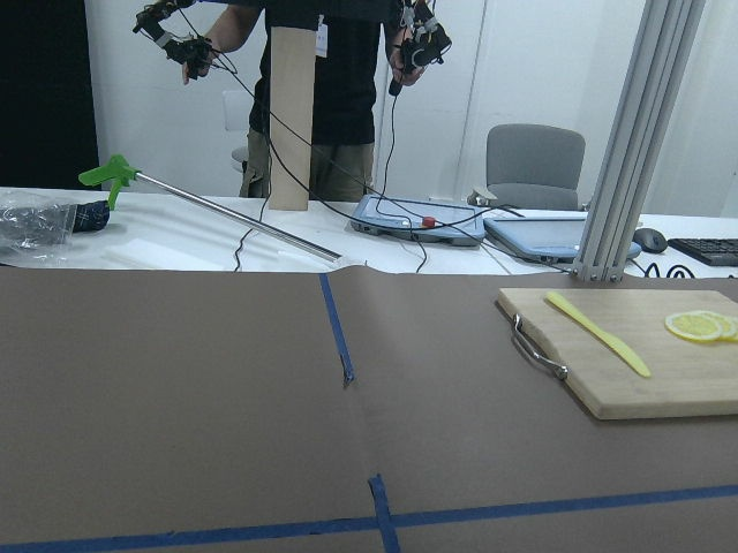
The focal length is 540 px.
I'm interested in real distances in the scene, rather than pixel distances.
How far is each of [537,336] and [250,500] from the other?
0.355 meters

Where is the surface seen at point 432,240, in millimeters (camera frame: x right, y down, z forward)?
(137, -86, 1164)

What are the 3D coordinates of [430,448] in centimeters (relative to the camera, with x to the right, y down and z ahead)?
(4.8, 13.3, 42.2)

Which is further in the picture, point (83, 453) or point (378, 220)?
point (378, 220)

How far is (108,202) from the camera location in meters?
1.129

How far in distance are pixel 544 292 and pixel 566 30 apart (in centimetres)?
234.2

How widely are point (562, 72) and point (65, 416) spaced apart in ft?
9.031

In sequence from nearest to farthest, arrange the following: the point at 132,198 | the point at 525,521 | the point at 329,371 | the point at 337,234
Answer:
the point at 525,521, the point at 329,371, the point at 337,234, the point at 132,198

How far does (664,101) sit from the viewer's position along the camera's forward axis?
66.4 cm

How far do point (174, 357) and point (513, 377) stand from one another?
32.5 centimetres

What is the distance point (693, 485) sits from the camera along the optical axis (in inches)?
16.19

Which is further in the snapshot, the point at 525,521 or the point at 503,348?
the point at 503,348

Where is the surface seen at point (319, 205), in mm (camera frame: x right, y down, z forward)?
(-124, -186, 1345)

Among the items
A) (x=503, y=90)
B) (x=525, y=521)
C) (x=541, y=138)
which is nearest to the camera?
(x=525, y=521)

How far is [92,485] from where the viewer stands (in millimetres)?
356

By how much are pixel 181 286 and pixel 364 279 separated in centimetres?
22.6

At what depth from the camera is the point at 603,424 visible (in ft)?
1.544

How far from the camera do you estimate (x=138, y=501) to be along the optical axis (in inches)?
13.71

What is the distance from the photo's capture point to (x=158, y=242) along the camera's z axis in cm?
102.1

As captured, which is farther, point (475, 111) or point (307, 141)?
point (475, 111)

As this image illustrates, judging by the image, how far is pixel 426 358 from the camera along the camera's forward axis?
54.2 centimetres

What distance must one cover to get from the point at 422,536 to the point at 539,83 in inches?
105.46

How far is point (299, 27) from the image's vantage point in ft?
3.710
